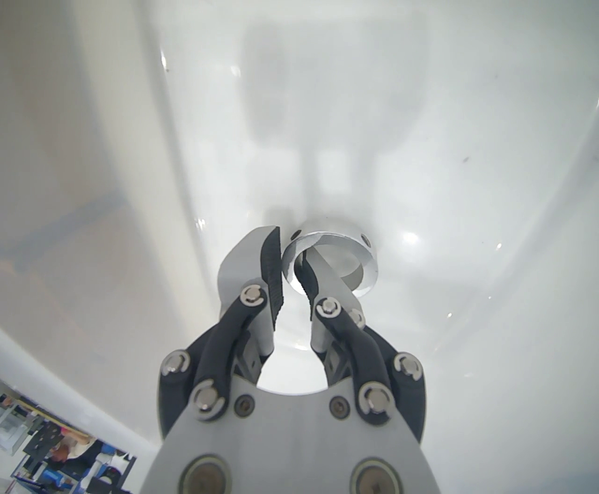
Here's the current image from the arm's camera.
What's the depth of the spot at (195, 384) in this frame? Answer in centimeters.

6.3 cm

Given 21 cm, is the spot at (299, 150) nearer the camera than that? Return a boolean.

true

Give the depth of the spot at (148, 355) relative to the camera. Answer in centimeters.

17.3 cm

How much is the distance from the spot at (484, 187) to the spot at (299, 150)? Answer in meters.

0.081 m

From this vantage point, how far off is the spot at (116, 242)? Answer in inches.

5.2 in

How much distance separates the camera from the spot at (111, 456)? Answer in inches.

107.7 in

